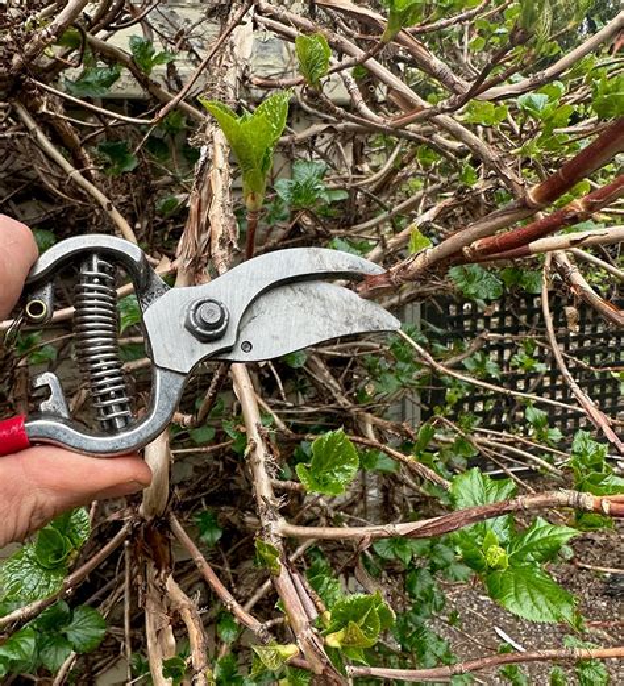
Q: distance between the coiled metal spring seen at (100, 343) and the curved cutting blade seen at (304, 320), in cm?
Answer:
6.7cm.
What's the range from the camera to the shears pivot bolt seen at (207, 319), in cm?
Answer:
34.0cm.
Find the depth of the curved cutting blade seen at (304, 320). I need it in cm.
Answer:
34.6cm.
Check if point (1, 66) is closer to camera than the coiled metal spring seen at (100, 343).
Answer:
No.
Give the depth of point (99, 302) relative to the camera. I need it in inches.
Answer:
13.0in.
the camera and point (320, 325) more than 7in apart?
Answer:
Yes.
